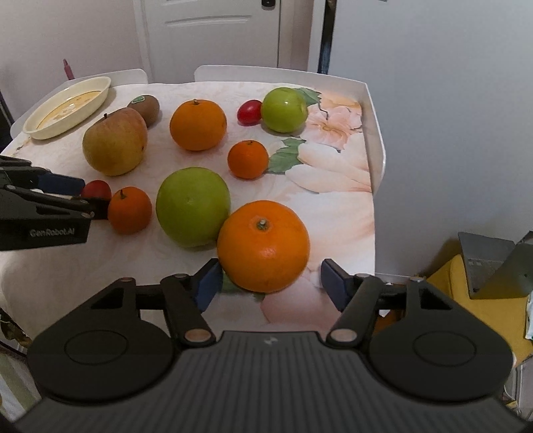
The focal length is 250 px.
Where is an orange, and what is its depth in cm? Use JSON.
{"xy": [263, 239], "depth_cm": 13.6}
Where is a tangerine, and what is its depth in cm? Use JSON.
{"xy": [249, 155], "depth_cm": 21.0}
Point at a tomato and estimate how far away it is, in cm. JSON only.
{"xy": [249, 115], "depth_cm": 27.7}
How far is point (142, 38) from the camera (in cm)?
105.1
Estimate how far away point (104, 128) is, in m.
0.186
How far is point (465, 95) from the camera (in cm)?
33.1
